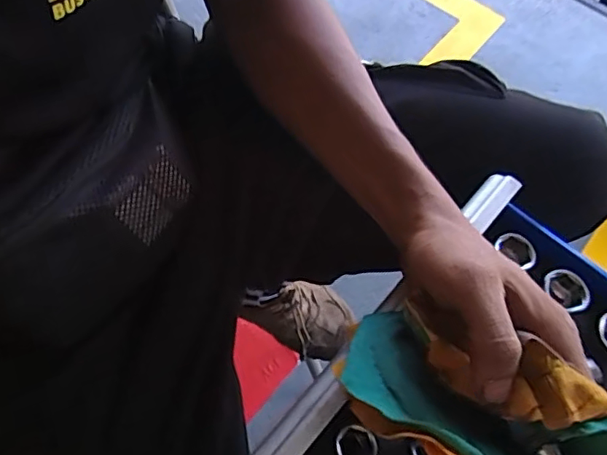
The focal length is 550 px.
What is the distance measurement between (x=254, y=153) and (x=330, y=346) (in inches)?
17.27

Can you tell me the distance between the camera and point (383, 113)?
39.4 centimetres

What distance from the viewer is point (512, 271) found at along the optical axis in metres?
0.310

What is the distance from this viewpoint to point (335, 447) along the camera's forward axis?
1.187 feet

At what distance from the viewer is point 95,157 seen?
36.5cm

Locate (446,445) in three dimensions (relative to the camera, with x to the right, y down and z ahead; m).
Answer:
(0.067, 0.104, 0.281)

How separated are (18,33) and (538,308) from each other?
30.4 centimetres

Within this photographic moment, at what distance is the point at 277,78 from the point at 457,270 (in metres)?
0.204

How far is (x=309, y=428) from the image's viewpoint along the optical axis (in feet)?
1.134

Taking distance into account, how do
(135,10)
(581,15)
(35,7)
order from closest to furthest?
1. (35,7)
2. (135,10)
3. (581,15)

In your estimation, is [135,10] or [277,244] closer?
[135,10]

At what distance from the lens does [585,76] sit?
162.2cm

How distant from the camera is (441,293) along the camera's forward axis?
1.037 ft

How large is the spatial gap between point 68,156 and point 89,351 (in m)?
0.150

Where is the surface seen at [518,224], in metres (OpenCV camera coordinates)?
(0.162, -0.003, 0.434)

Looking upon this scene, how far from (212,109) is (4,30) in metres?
0.219

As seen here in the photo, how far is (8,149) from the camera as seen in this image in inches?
12.74

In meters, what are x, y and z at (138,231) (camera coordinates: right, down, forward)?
(-0.125, 0.003, 0.410)

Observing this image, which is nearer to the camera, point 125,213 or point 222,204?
point 125,213

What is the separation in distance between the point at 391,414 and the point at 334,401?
0.204ft

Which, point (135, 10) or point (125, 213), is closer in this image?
point (135, 10)

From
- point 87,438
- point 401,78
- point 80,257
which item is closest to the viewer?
point 80,257

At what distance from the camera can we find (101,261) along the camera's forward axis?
0.397m
